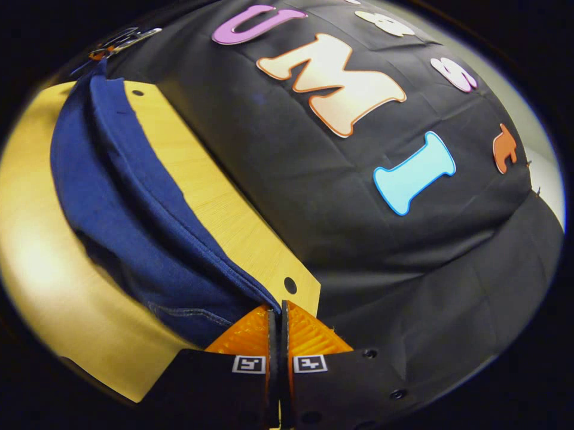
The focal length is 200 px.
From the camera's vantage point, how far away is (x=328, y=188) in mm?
488

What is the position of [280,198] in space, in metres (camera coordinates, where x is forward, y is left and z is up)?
(0.523, 0.019, 0.051)

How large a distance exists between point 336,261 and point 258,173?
0.401 meters

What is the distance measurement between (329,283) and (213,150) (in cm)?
63.3

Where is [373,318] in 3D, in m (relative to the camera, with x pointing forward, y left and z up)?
(0.603, -0.356, -0.469)

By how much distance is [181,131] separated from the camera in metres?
0.439

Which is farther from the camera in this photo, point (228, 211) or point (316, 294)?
point (316, 294)

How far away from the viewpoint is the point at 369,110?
39.2 centimetres

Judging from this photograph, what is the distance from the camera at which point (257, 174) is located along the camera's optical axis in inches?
19.79

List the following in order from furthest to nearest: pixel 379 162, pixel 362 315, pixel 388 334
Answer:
1. pixel 362 315
2. pixel 388 334
3. pixel 379 162

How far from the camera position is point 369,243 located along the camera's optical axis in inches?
21.63

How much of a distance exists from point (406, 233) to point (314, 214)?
314 millimetres

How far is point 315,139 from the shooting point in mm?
439

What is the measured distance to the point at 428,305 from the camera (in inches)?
20.00

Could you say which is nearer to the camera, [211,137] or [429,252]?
[211,137]

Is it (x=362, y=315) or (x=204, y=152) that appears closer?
(x=204, y=152)

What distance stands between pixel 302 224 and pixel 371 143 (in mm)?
324

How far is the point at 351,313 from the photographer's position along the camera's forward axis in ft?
2.180

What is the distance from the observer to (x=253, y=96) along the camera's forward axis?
398 mm

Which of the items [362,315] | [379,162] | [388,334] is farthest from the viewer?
[362,315]

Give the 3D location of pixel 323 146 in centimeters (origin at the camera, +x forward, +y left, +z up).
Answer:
(44.5, -9.1, 19.5)

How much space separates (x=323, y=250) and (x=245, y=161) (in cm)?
38.1

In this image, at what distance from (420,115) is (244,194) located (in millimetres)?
605
